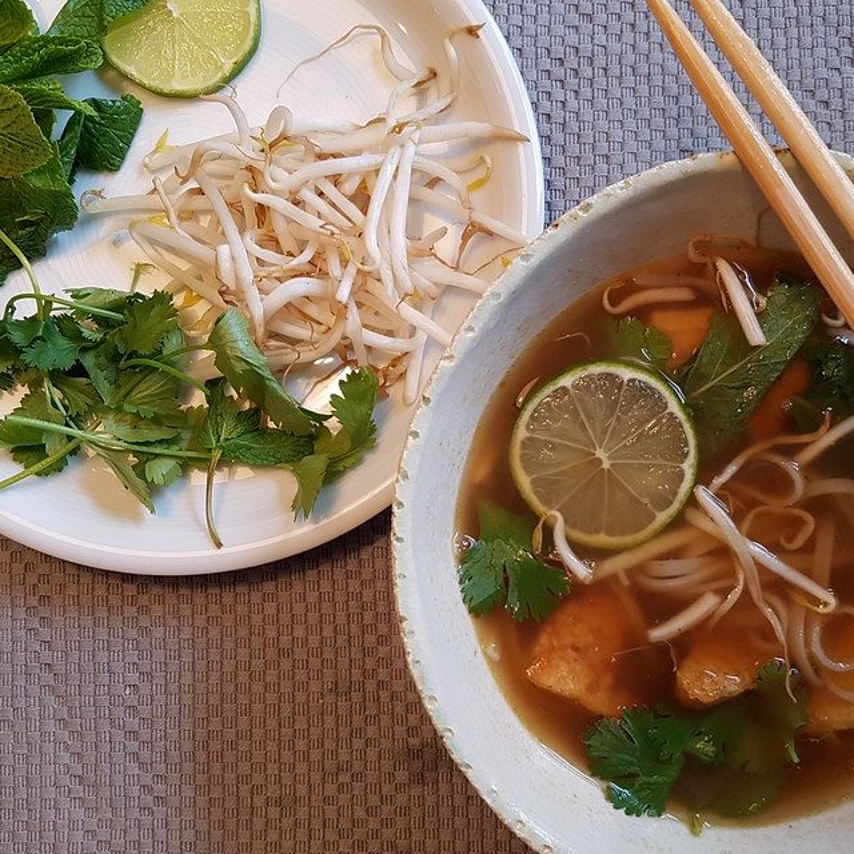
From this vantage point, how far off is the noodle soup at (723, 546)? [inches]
about 13.4 inches

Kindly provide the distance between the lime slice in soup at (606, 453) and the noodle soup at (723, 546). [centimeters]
about 4.0 centimeters

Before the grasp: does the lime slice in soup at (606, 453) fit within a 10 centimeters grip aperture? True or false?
true

